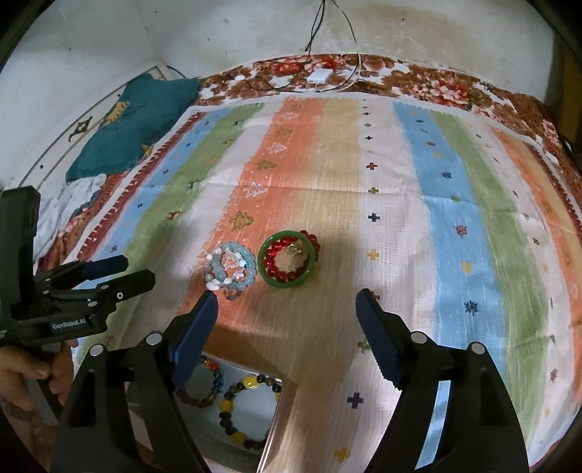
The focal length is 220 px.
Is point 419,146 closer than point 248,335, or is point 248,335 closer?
point 248,335

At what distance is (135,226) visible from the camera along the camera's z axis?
368 millimetres

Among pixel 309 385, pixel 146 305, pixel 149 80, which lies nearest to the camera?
pixel 309 385

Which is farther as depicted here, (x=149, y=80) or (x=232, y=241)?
(x=149, y=80)

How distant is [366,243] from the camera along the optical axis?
0.898 feet

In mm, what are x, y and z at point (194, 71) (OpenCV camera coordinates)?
(-511, -886, 862)

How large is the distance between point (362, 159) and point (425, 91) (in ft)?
1.678

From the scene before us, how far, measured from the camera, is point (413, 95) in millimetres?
532

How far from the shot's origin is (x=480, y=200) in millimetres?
277

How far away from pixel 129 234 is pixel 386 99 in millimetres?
744

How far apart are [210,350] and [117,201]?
0.474 m

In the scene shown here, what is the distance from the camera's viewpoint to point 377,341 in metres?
0.084

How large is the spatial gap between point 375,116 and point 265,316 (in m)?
0.512

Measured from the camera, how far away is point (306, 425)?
156mm

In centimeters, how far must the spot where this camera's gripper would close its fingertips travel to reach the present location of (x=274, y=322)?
11.9

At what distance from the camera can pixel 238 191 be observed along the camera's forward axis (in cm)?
37.1

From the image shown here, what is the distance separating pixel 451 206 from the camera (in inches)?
11.01

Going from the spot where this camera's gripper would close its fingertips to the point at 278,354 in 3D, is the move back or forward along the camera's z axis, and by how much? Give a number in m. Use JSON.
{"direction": "forward", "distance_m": 0.083}

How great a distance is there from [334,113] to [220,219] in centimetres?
39.6

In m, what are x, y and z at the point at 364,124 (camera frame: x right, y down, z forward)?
(0.171, -0.263, 0.449)

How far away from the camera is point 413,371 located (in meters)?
0.057

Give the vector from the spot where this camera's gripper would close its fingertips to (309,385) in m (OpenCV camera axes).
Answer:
(0.018, 0.108, 0.055)

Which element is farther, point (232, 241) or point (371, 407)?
point (232, 241)

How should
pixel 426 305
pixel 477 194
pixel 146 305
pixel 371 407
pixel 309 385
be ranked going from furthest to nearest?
pixel 477 194 > pixel 146 305 > pixel 426 305 > pixel 309 385 > pixel 371 407

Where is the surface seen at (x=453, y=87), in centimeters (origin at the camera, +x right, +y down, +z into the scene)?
(60.3, -56.0, 51.3)

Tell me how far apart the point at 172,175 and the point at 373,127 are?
472 millimetres

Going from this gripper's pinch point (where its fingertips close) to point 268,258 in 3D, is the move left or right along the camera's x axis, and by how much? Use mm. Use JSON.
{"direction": "left", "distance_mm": 28}
